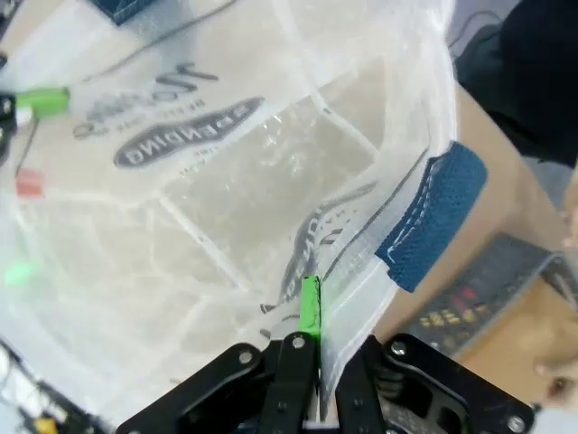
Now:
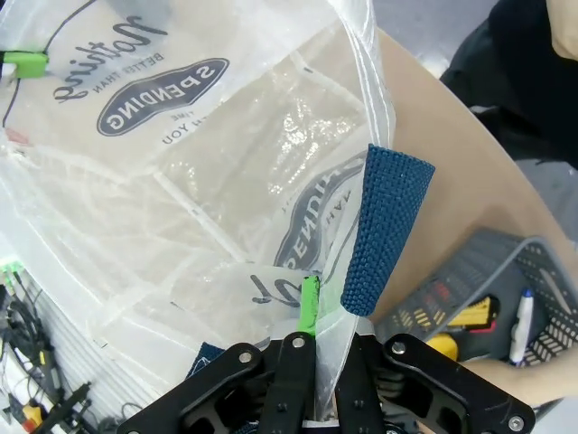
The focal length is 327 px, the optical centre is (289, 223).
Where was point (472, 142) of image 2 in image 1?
[498, 156]
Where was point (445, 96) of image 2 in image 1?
[475, 111]
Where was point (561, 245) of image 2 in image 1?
[569, 247]
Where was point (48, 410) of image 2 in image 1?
[62, 422]
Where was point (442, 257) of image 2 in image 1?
[468, 262]
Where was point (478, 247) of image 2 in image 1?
[503, 256]
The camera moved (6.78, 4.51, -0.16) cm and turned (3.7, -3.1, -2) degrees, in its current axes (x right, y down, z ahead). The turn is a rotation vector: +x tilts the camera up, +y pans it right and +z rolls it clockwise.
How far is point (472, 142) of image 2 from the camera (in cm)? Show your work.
Match in image 1: (498, 156)
Lens distortion: too large to triangulate
Estimated depth ≈ 34.9 cm
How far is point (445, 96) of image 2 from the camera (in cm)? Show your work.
Match in image 1: (475, 111)
Lens distortion: too large to triangulate
Estimated depth ≈ 34.6 cm
